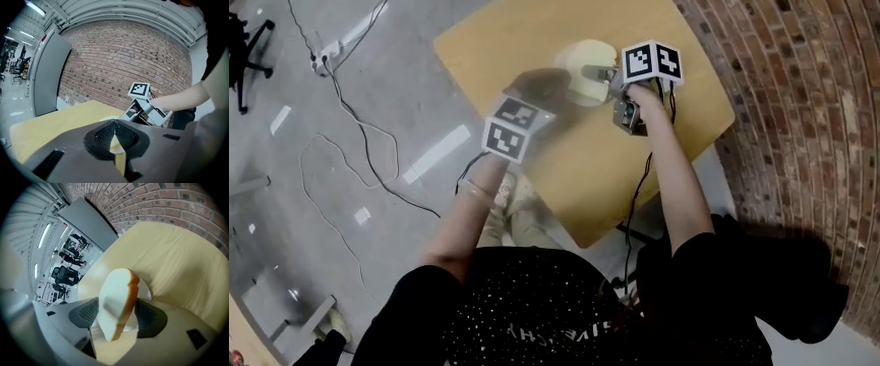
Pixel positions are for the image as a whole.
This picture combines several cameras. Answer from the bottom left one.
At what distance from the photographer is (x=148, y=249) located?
0.153 meters

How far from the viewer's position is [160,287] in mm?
97

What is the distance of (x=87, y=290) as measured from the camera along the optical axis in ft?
0.820

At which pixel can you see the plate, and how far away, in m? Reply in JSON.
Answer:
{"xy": [146, 290], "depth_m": 0.107}

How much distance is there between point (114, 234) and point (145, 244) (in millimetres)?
1321

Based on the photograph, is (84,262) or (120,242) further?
(84,262)

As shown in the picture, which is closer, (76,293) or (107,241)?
(107,241)

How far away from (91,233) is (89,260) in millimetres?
1802

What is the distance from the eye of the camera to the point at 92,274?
283 mm

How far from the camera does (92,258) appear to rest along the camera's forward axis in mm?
2364

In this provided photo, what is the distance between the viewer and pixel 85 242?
331.7 cm

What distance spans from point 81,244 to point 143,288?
454.7 cm

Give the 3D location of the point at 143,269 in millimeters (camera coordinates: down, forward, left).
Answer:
(-11, 139, -78)

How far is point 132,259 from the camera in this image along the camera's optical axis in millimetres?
174

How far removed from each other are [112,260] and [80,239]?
4.359 metres

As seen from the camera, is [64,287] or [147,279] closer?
[147,279]

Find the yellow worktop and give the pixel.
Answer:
(179, 265)

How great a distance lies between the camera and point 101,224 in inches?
35.34

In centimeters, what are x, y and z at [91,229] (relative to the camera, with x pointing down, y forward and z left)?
(-90.3, 88.4, 47.8)
